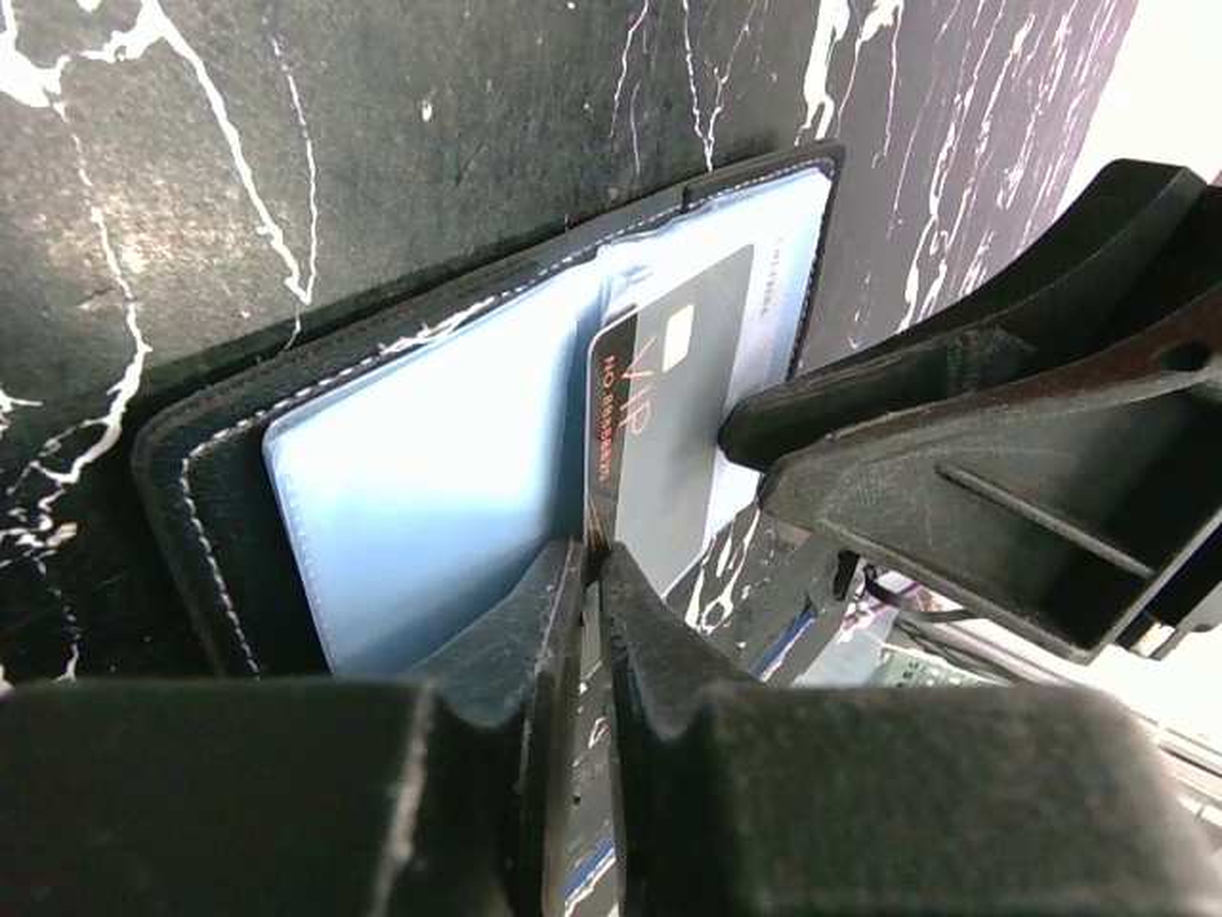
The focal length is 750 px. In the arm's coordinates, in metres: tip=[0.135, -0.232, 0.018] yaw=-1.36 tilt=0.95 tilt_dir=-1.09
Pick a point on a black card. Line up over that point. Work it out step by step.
Black card: pixel (663, 362)
Spot straight below the gripper: (560, 543)
Error right in the picture ≈ 0.020 m
Error up in the picture ≈ 0.037 m
Picture right, in the arm's axes = (cos(yaw), sin(yaw)) = (cos(-1.36), sin(-1.36)) = (0.209, -0.978)
Picture up, in the arm's axes = (-sin(yaw), cos(yaw)) = (0.978, 0.209)
Move = error right × picture right + error up × picture up = 0.020 × (0.209, -0.978) + 0.037 × (0.978, 0.209) = (0.040, -0.012) m
New position = tip + move = (0.135, -0.232) + (0.040, -0.012) = (0.175, -0.244) m
Distance to move = √(0.040² + (-0.012)²) = 0.042 m
Lined up already (within 0.02 m)? 0.042 ≥ 0.02, so no
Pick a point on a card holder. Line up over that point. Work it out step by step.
Card holder: pixel (197, 463)
Spot straight below the gripper: (560, 543)
Error right in the picture ≈ -0.061 m
Error up in the picture ≈ 0.060 m
Picture right, in the arm's axes = (cos(yaw), sin(yaw)) = (cos(-1.36), sin(-1.36)) = (0.209, -0.978)
Picture up, in the arm's axes = (-sin(yaw), cos(yaw)) = (0.978, 0.209)
Move = error right × picture right + error up × picture up = -0.061 × (0.209, -0.978) + 0.060 × (0.978, 0.209) = (0.046, 0.072) m
New position = tip + move = (0.135, -0.232) + (0.046, 0.072) = (0.181, -0.160) m
Distance to move = √(0.046² + 0.072²) = 0.085 m
Lined up already (within 0.02 m)? 0.085 ≥ 0.02, so no
